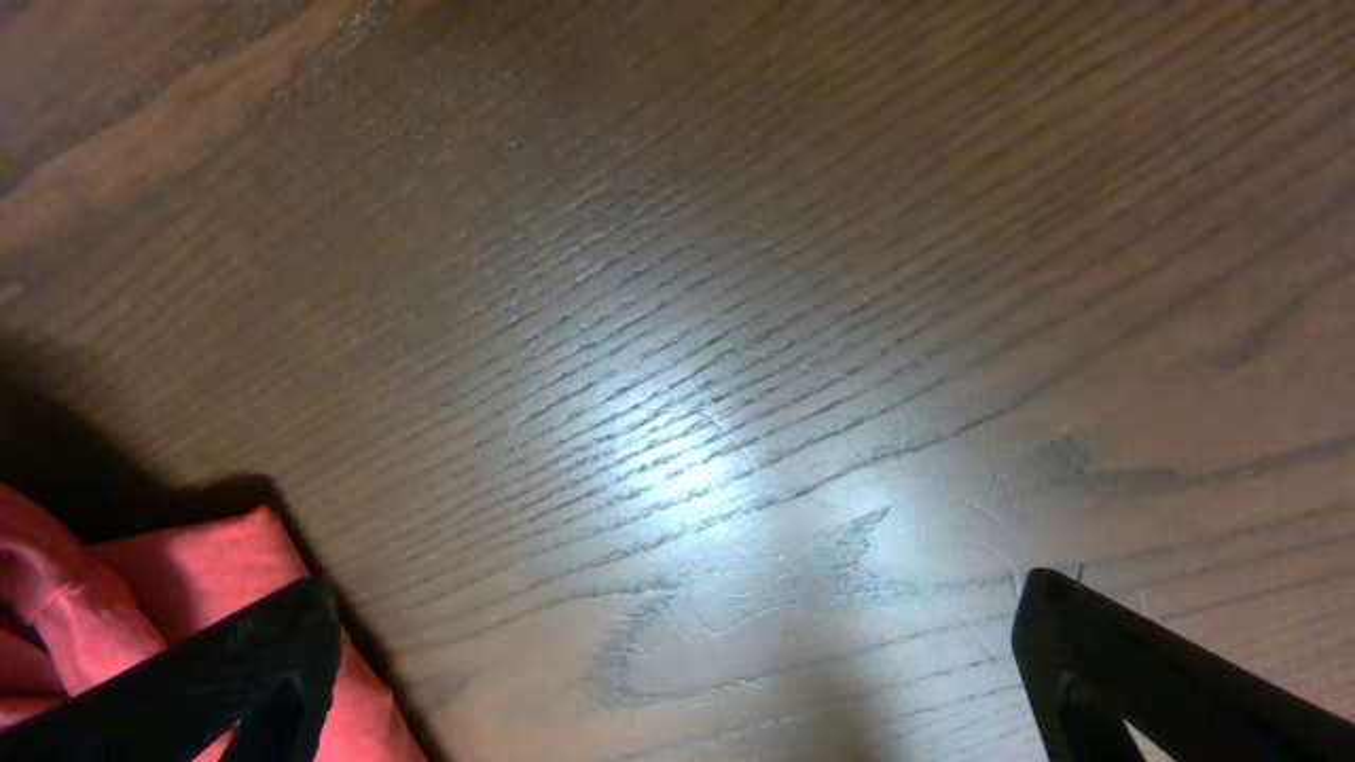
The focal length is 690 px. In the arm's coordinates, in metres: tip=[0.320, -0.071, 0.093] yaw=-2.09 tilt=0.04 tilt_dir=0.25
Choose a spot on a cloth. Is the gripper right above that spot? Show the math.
Cloth: at (111, 600)
Spot straight below the gripper: (684, 356)
Error right in the image ≈ -0.166 m
Error up in the image ≈ -0.067 m
Image right, in the arm's axes = (cos(yaw), sin(yaw)) = (cos(-2.09), sin(-2.09)) = (-0.496, -0.868)
Image up, in the arm's axes = (-sin(yaw), cos(yaw)) = (0.868, -0.496)
Move = error right × image right + error up × image up = -0.166 × (-0.496, -0.868) + (-0.067) × (0.868, -0.496) = (0.024, 0.177) m
Target = tip + move = (0.320, -0.071) + (0.024, 0.177) = (0.344, 0.106) m
Length of the move = √(0.024² + 0.177²) = 0.179 m
Lined up (within 0.02 m)? 0.179 ≥ 0.02, so no
